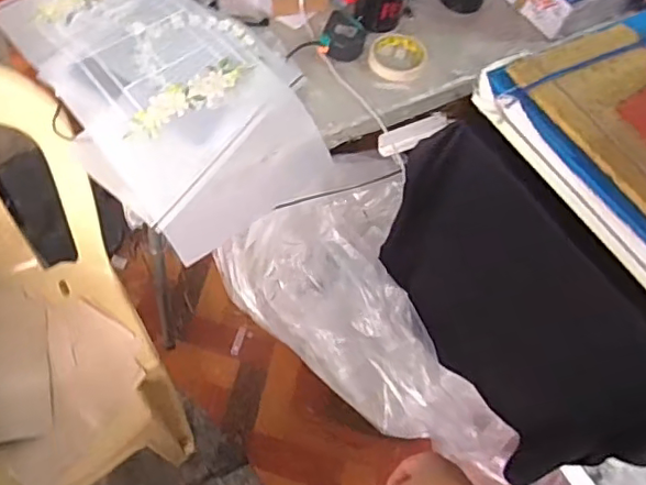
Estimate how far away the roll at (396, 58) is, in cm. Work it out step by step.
Opposite edges: (367, 58), (426, 58)
Physical size ≈ 10.0 cm
Size in the image = 426 - 367 = 59 px
Focal length ≈ 620 px
Depth = focal length · physical size / size in the image = 620 · 10.0 / 59 = 105.1 cm
